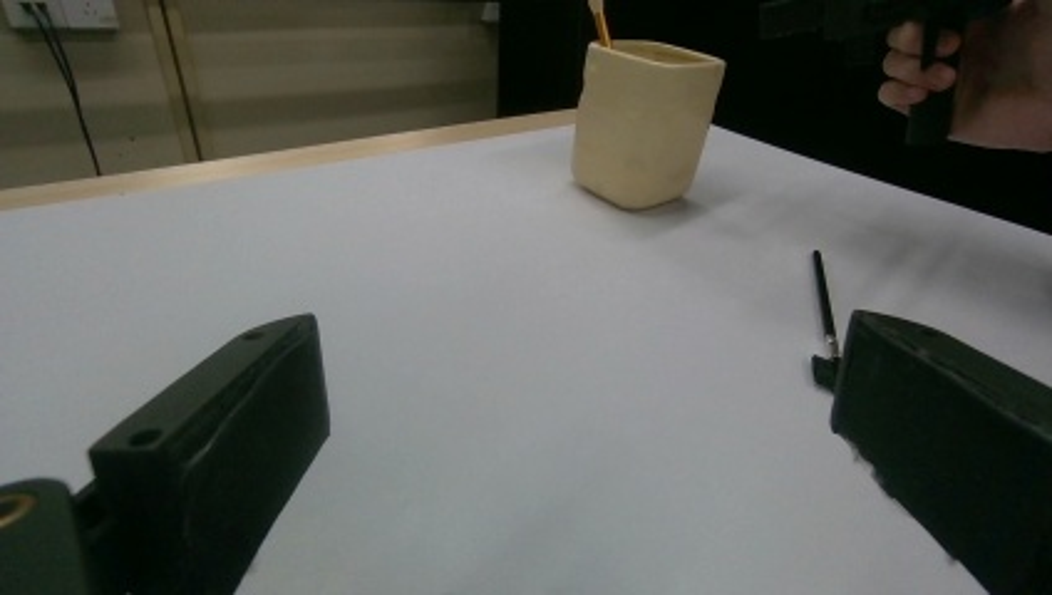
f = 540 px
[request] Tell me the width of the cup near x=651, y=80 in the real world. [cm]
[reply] Around 9.8 centimeters.
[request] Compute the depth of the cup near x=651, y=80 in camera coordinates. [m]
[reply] Around 0.360 meters.
